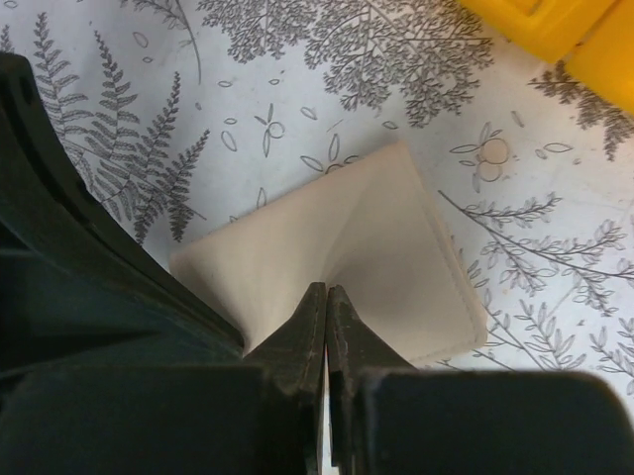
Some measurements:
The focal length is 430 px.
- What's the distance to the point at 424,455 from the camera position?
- I'd say 29 mm.
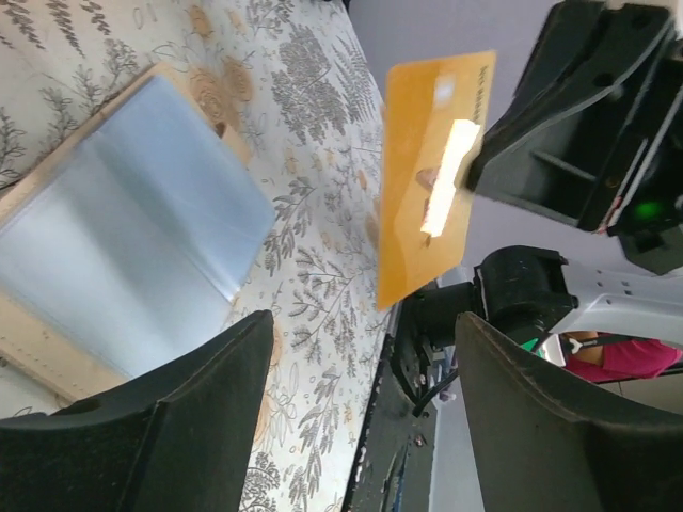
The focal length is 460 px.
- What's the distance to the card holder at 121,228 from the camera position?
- I'd say 194 mm.
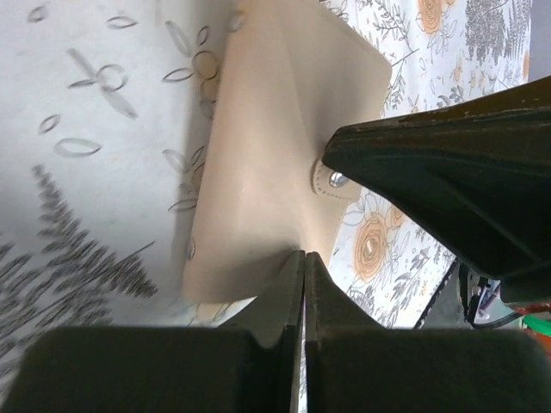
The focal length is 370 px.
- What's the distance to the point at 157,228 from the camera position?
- I'd say 118 mm.
